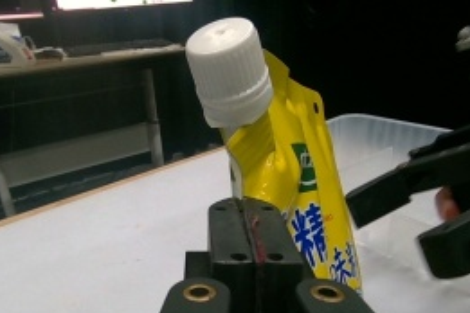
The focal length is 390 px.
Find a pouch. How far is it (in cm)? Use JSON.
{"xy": [307, 186], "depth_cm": 13.8}
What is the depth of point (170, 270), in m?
0.38
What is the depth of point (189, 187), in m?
0.55
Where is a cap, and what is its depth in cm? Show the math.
Position in the image: (233, 69)
Opposite edges: (215, 22), (245, 122)
Apparent span = sqrt((245 - 215)^2 + (122 - 22)^2) = 104 px
Real span ≈ 2.8 cm
Distance from the camera = focal length * real span / apparent span = 390 * 2.8 / 104 = 10.5 cm
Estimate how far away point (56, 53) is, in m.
1.30
